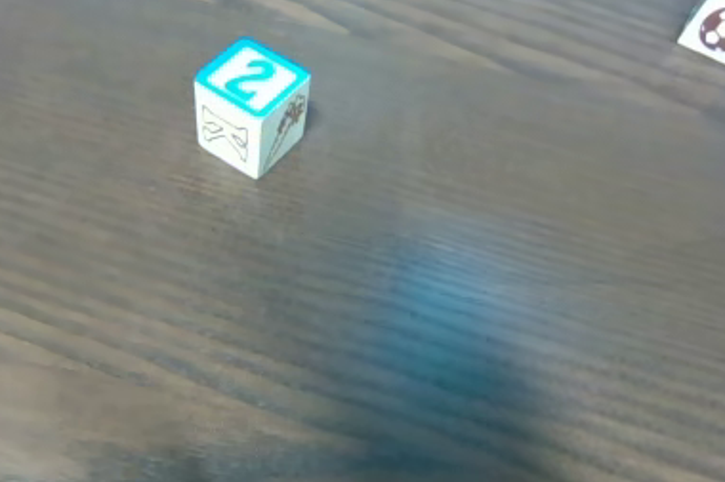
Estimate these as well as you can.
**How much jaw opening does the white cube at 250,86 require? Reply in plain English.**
4.3 cm or so.

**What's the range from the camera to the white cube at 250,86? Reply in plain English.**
It's 20.6 cm away.

